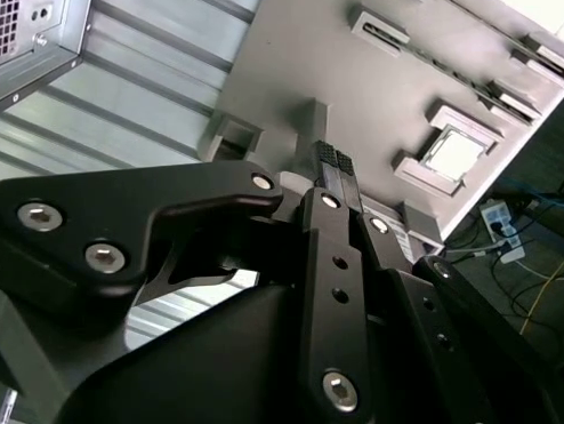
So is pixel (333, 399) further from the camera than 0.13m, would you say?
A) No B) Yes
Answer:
A
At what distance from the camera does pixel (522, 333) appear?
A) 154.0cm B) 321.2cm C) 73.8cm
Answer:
A
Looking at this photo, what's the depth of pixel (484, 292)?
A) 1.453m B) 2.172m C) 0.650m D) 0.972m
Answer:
A
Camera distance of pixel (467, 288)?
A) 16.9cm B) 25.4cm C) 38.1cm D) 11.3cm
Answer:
D
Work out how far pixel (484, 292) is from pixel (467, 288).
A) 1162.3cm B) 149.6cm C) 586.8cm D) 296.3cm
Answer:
B
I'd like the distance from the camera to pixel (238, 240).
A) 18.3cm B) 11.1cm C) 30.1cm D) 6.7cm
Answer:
B
